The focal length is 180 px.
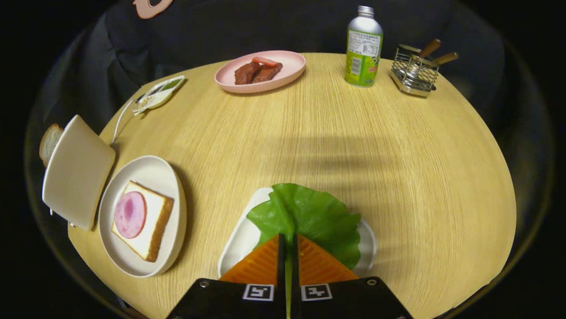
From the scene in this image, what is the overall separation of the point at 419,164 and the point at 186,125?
15.09 inches

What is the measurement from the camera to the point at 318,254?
106mm

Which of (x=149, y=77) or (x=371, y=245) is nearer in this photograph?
(x=371, y=245)

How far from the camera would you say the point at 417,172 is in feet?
0.601

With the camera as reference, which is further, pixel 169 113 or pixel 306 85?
pixel 169 113

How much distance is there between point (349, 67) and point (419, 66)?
13.9 centimetres

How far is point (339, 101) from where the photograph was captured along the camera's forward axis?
0.271m

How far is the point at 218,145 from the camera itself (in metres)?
0.256

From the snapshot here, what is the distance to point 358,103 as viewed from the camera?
0.866ft

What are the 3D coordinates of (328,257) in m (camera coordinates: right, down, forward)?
(0.030, 0.074, 0.101)

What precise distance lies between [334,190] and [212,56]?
0.703 metres

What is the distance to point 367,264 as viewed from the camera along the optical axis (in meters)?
0.131

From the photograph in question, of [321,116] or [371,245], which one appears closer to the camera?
[371,245]

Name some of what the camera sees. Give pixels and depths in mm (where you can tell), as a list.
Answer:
- lettuce [312,215]: 154 mm
- caddy [415,73]: 234 mm
- bottle [363,49]: 210 mm
- toaster [75,171]

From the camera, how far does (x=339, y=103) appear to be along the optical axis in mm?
269

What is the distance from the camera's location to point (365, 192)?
0.598 feet

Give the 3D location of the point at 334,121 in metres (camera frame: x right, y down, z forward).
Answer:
(0.073, -0.062, 0.248)

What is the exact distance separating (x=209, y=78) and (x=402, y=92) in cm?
45.7
